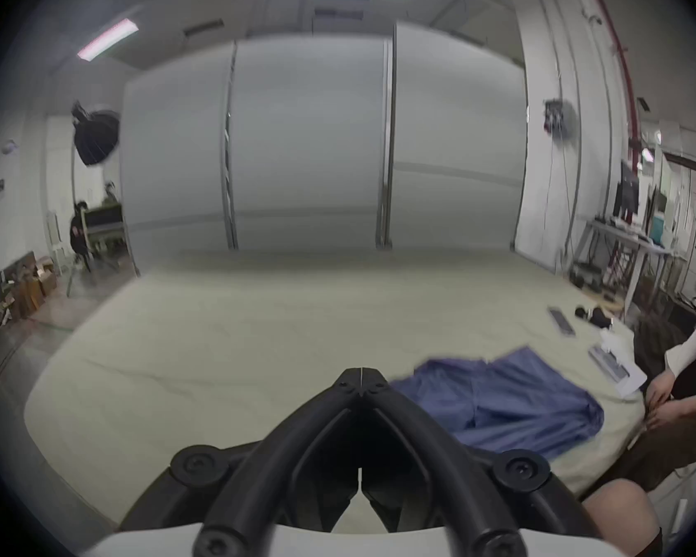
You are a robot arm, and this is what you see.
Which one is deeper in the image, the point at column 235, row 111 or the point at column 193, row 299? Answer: The point at column 235, row 111.
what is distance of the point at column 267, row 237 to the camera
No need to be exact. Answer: 1.5 m.
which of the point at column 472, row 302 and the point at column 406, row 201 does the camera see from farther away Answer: The point at column 406, row 201.
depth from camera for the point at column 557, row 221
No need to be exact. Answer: 1.7 m.
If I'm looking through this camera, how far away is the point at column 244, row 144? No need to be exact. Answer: 1.2 m.
